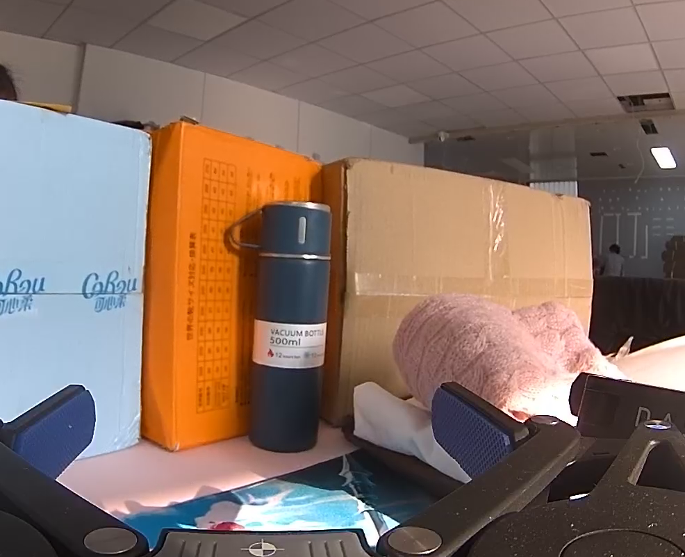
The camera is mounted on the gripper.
Input: How far does the camera sit from the point at 186,336, in feet? Answer in a sentence.
Output: Its depth is about 1.3 ft.
Input: what is distance of the point at 646,129 to the camera
(Unit: feet) Answer in a sentence.
Output: It's roughly 15.6 ft from the lens.
Input: Give the depth of the point at 399,49 relative to the camera. (Unit: feet) Answer in a sentence.
Output: It's about 12.0 ft away.
Input: What is the Euclidean distance between the point at 371,239 and the point at 646,129, in feet? Tell me briefly.
Output: Around 18.4 ft.
Input: i need the depth for the point at 188,140
(Unit: feet) Tell me briefly.
Output: Approximately 1.3 ft.
Input: The point at 636,175 vs the point at 73,69, which is nearer the lens? Tell me briefly.
Output: the point at 73,69
Input: What is the distance between the camera and the point at 371,239, in feet? Tell me briefly.
Output: Depth: 1.7 ft.
